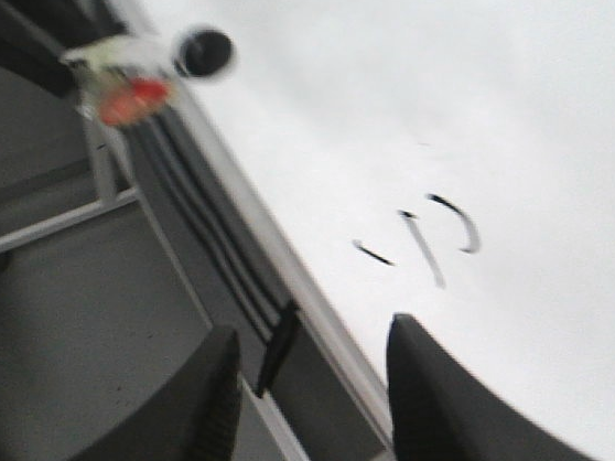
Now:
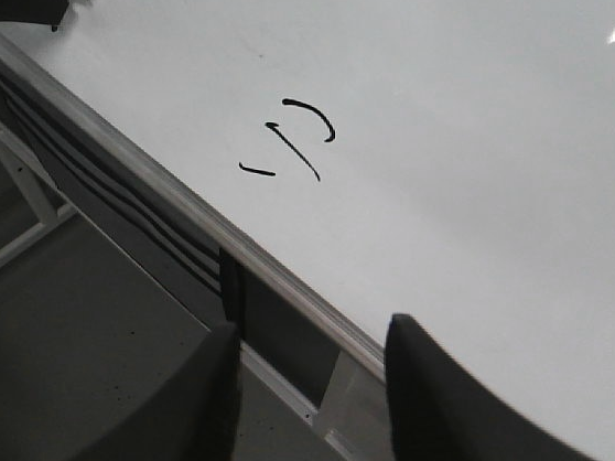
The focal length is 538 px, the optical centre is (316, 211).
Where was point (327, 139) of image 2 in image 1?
[466, 249]
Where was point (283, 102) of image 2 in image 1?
[431, 197]
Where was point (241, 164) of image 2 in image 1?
[357, 242]
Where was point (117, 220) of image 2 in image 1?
[186, 233]
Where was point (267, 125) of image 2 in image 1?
[403, 214]
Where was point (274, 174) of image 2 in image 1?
[390, 264]
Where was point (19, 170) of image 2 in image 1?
[99, 147]
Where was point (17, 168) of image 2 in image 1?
[98, 145]
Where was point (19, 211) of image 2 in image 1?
[82, 183]
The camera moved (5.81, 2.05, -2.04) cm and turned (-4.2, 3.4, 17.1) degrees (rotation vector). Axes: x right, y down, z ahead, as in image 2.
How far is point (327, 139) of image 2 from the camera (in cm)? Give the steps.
In image 1: (466, 249)
Lens distortion: small
With the camera's turn undone = (466, 249) rotated by (4.2, -3.4, -17.1) degrees = (431, 169)
Parallax in x = 431 - 327 = 104 px
Pixels from centre = 431 - 316 = 115 px
Depth = (focal length × move right - pixels from centre × move ahead) / parallax = (538 × 5.81 - 115 × (-2.04)) / 104 = (3125.78 - (-234.6)) / 104 = 3360.38 / 104 = 32.3 cm
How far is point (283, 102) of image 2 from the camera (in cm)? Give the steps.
In image 1: (431, 197)
Lens distortion: small
With the camera's turn undone = (431, 197) rotated by (4.2, -3.4, -17.1) degrees = (384, 130)
Parallax in x = 384 - 283 = 101 px
Pixels from centre = 384 - 316 = 68 px
Depth = (focal length × move right - pixels from centre × move ahead) / parallax = (538 × 5.81 - 68 × (-2.04)) / 101 = (3125.78 - (-138.72)) / 101 = 3264.5 / 101 = 32.3 cm
